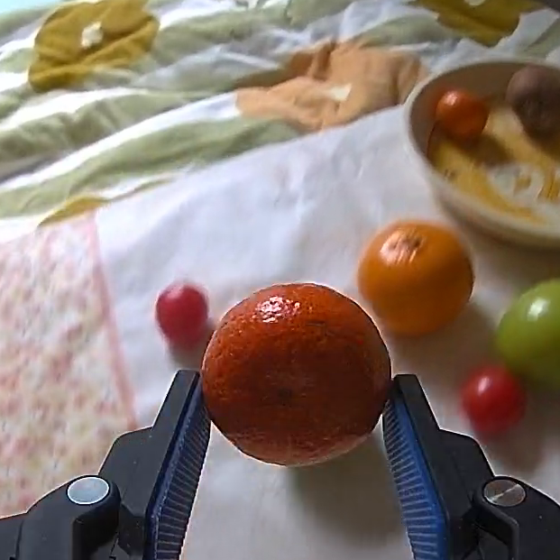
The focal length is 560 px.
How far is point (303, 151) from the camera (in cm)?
40.7
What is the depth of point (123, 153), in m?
0.707
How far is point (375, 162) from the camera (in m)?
0.387
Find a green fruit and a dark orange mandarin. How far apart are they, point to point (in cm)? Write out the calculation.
Green fruit: pixel (551, 332), depth ≈ 23.4 cm
Dark orange mandarin: pixel (297, 386), depth ≈ 10.2 cm
Gap across the image ≈ 11.7 cm
Depth gap = 23.4 - 10.2 = 13.2 cm
Total distance = √(gap across the image² + depth gap²) = √(11.7² + 13.2²) = 17.6 cm
